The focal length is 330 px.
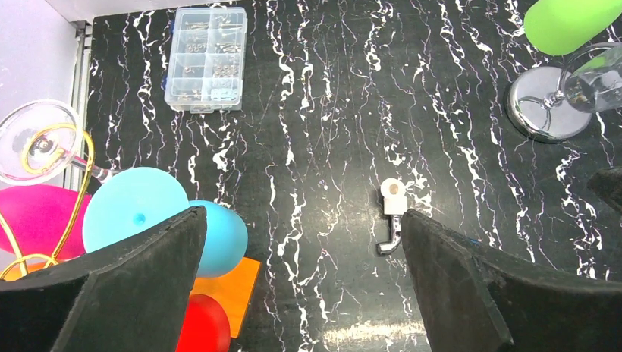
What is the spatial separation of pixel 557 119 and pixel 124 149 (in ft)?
2.585

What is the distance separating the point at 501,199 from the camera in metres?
0.565

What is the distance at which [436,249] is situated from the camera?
11.0 centimetres

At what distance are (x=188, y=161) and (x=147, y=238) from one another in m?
0.522

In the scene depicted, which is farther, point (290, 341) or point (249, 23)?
point (249, 23)

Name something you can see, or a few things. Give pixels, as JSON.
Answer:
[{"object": "green glass", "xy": [572, 18]}, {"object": "gold wire rack", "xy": [70, 221]}, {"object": "clear glass", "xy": [602, 80]}, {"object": "clear compartment box", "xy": [206, 58]}]

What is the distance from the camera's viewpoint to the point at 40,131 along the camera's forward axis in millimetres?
244

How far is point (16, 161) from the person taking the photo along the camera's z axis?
24.0cm

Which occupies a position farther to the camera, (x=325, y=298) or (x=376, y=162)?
(x=376, y=162)

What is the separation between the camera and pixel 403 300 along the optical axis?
527mm

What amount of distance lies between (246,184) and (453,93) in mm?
418

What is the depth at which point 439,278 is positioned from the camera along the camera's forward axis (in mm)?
107

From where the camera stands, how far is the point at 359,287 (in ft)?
1.750

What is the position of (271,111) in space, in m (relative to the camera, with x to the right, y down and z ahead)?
(-0.075, -0.120, 0.614)

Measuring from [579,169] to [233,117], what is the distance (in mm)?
626

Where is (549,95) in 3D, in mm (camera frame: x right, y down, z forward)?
(429, -146, 589)

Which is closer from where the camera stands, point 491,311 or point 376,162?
point 491,311

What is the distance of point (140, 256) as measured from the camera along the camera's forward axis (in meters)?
0.091
